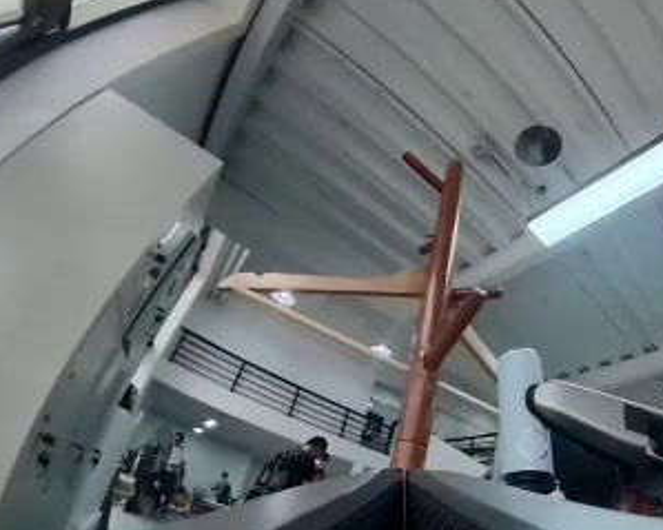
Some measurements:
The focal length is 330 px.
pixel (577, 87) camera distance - 1251 mm
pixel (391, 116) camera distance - 1757 mm
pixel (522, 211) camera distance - 1845 mm
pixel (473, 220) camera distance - 2036 mm
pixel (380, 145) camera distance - 1901 mm
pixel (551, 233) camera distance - 1464 mm
